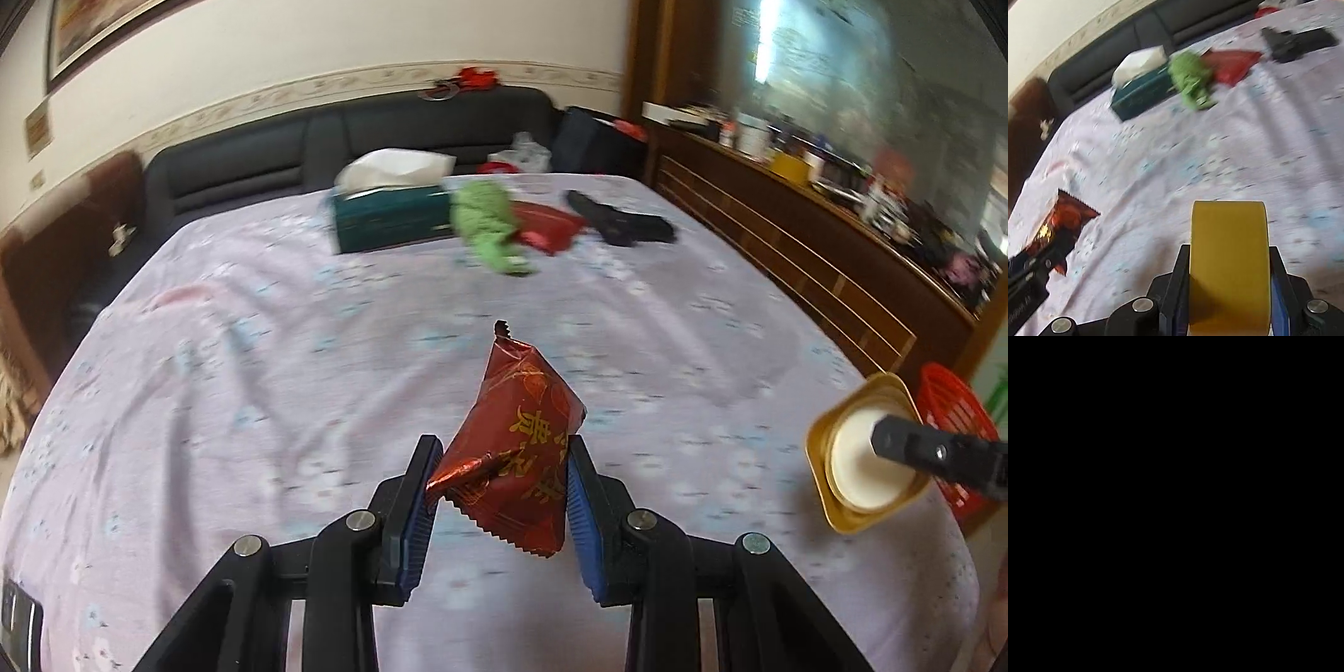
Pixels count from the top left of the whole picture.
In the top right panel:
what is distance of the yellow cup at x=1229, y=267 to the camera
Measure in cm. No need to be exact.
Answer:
9
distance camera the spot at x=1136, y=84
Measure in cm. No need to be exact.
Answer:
51
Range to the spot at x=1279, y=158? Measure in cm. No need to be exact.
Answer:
27
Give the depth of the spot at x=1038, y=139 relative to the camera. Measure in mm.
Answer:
1792
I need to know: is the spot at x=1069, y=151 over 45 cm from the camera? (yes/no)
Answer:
Yes
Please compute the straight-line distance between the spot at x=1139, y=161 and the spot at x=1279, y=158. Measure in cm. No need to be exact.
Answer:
22
